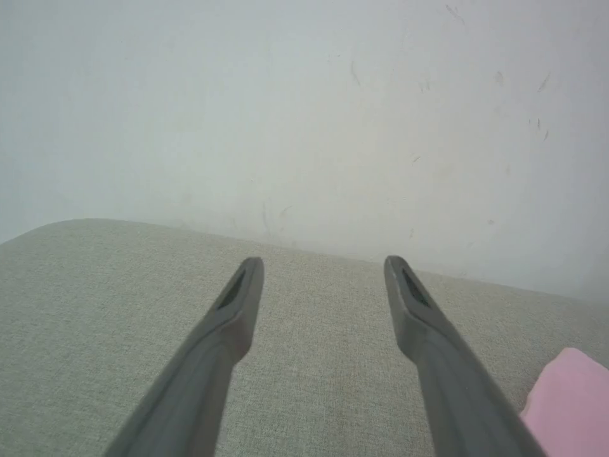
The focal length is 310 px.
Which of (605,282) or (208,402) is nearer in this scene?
(208,402)

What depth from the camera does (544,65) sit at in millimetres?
379

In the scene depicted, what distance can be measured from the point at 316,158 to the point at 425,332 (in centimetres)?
45.6

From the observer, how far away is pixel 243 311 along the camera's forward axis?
0.085 m

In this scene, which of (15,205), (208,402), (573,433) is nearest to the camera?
(208,402)

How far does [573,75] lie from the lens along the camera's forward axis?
0.378 metres

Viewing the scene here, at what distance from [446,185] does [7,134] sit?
0.777 meters

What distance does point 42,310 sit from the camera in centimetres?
28.5

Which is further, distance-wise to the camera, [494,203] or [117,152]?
[117,152]

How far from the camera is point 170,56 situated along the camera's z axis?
0.471 metres

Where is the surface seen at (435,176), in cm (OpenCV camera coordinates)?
(20.9, -8.4, 48.1)

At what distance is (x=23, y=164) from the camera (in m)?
0.613

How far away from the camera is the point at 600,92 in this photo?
1.246 ft

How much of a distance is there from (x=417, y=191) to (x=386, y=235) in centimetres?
9.6

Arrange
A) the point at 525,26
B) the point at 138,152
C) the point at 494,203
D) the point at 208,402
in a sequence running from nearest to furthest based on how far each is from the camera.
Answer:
1. the point at 208,402
2. the point at 525,26
3. the point at 494,203
4. the point at 138,152

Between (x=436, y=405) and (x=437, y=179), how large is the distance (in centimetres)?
47.5

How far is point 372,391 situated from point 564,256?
1.630 ft

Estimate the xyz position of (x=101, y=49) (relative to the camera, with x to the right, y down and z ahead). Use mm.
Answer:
(-307, -271, 485)

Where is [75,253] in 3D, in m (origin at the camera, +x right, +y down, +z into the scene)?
(-0.257, 0.028, 0.373)

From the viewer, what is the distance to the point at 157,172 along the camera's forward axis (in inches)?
22.47

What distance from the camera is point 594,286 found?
52.1 cm

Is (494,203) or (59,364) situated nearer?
(59,364)

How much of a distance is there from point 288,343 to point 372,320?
0.282 ft
